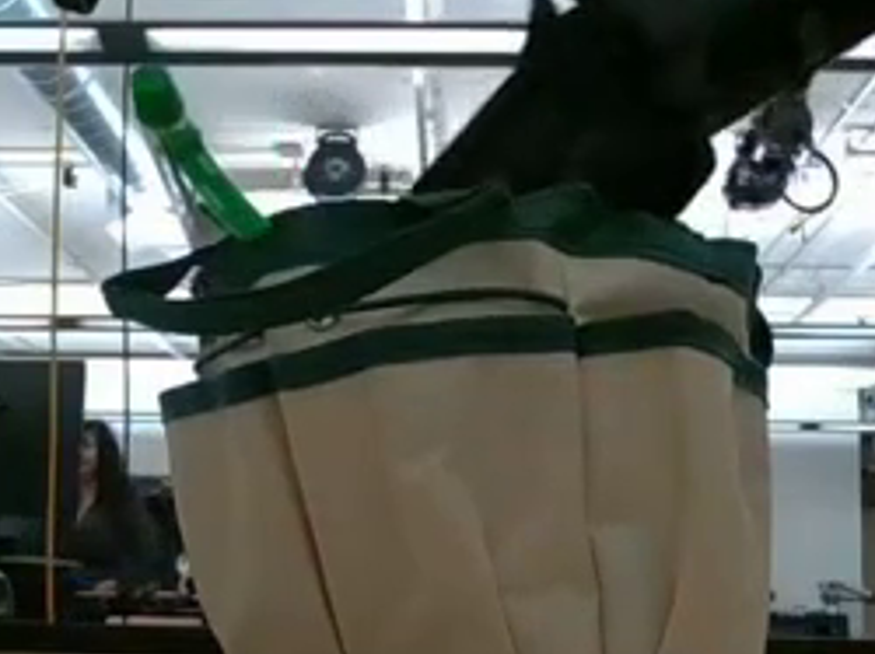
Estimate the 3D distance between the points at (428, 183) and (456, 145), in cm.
1.6
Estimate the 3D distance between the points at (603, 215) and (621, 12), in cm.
12.4
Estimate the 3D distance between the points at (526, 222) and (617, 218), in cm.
3.7
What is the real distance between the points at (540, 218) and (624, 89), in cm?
8.8
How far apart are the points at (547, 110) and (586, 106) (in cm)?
1.3
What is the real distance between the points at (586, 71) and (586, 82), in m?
0.003
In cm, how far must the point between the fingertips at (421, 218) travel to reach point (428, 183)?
2.8
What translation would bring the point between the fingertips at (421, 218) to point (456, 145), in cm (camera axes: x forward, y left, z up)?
-3.3, -1.2, 1.7
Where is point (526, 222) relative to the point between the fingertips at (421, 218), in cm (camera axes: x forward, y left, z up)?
2.0, -3.9, 0.3
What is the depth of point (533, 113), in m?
0.375
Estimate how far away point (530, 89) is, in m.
0.374
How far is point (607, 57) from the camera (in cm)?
35.1
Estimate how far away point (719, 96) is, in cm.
37.8
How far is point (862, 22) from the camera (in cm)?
38.7
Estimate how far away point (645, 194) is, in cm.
49.0
